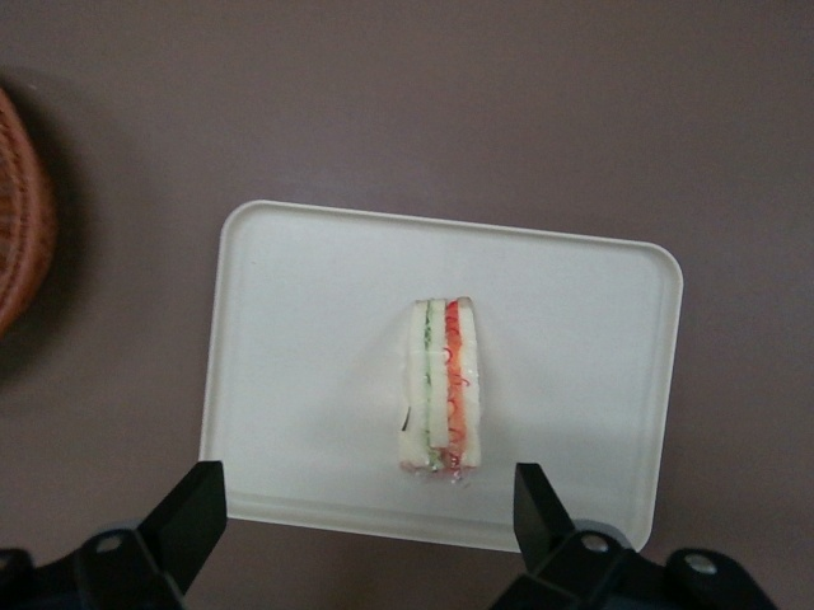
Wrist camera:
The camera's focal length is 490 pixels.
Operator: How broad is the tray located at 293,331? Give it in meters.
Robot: 0.269 m.
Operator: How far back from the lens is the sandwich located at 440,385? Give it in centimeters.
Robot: 34.9 cm.
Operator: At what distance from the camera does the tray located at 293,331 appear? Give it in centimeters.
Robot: 41.2 cm.
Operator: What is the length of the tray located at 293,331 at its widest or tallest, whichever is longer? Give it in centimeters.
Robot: 38.5 cm.
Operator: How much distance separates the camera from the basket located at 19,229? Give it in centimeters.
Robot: 38.9 cm.
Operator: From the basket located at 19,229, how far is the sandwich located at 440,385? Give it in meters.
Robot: 0.354 m.
